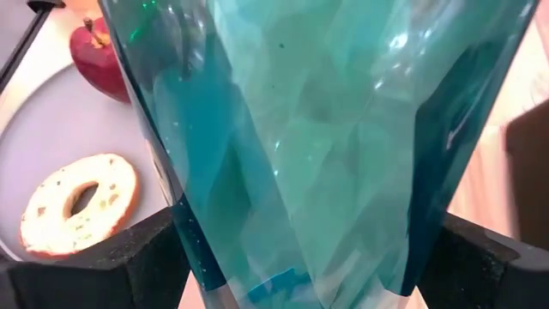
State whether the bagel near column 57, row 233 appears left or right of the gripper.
left

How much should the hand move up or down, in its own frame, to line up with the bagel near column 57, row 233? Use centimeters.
9.6 down

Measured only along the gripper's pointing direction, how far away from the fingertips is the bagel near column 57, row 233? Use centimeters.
11.3

